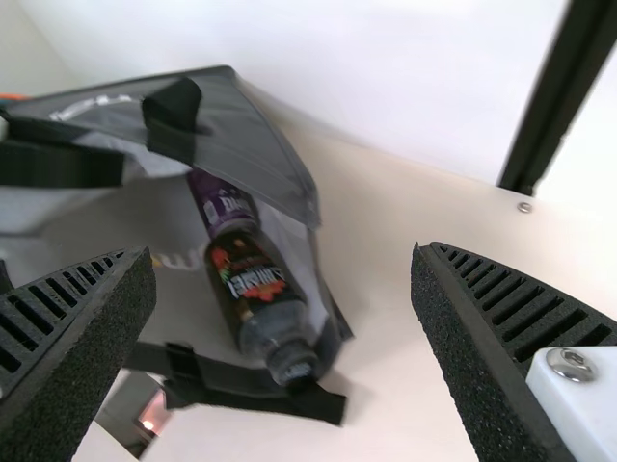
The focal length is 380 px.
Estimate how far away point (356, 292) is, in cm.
40.5
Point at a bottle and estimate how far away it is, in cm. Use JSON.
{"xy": [264, 312], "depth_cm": 32.7}
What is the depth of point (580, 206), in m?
0.408
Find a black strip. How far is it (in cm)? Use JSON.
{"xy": [585, 38], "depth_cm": 28.4}
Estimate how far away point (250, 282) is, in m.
0.345
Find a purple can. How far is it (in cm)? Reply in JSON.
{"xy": [226, 209], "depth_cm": 41.5}
